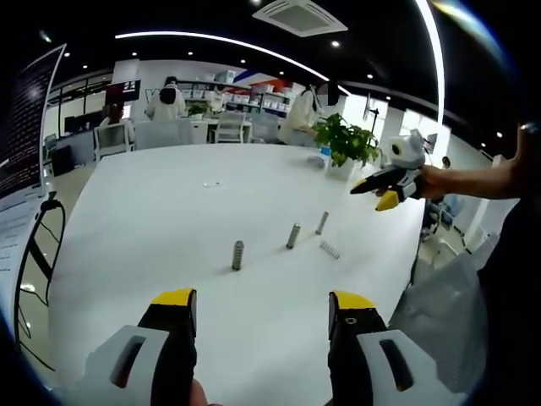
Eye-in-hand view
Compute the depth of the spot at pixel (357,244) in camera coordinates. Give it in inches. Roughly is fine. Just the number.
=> 16
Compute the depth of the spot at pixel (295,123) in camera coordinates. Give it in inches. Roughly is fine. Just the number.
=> 61
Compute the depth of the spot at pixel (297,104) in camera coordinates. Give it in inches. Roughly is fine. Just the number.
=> 59
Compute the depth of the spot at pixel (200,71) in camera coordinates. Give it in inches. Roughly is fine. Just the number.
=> 151
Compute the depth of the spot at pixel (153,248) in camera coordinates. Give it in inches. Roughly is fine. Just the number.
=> 11
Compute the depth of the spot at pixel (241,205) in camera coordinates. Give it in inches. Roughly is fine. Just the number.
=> 19
